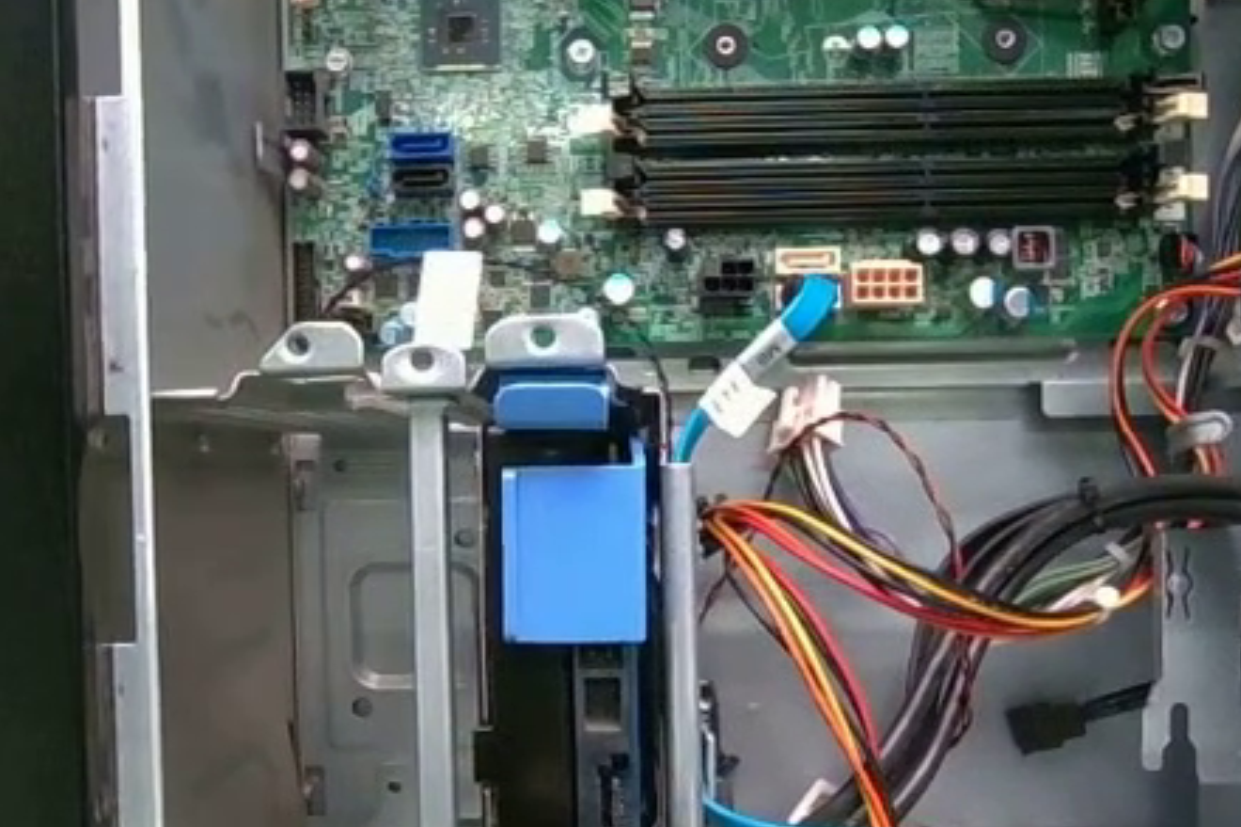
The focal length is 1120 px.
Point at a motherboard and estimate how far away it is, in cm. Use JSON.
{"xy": [675, 55], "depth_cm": 30.4}
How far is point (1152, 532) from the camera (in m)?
0.266
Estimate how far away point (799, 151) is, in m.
0.300
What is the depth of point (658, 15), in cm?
30.4
